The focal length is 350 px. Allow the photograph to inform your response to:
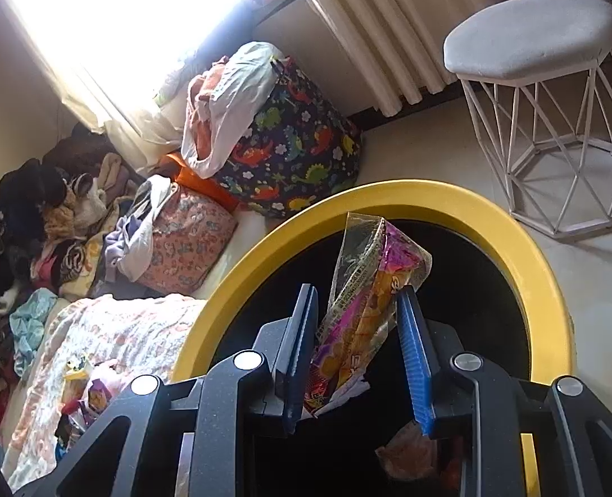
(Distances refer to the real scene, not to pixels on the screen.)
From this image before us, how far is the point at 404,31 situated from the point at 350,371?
107.8 cm

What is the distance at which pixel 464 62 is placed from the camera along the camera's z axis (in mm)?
450

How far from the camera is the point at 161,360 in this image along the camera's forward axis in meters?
0.324

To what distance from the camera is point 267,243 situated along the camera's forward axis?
0.289m

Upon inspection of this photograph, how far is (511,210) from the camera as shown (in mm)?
725

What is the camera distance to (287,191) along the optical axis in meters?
1.184

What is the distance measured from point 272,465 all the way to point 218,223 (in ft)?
4.565

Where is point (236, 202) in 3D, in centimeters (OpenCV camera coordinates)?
(-35.2, -22.4, 169.9)

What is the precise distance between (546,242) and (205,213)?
133.5 centimetres

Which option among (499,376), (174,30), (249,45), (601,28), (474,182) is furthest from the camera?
(174,30)

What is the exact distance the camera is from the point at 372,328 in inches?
4.41

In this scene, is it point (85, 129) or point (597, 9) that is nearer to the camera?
point (597, 9)

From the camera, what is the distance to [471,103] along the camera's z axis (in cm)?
55.6

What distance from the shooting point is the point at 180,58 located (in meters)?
1.429

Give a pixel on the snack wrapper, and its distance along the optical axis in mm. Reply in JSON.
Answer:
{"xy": [360, 320], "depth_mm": 111}

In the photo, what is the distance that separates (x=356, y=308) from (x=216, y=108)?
1.022 meters

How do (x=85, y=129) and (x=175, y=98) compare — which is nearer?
(x=175, y=98)

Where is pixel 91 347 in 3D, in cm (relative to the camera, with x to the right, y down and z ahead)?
(-34.3, 16.3, 45.2)
